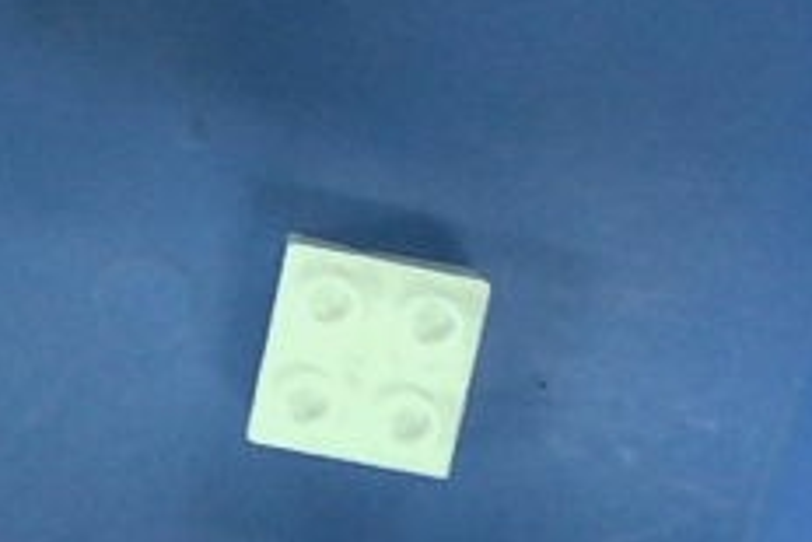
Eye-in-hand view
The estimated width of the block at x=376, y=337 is 1.3 in.
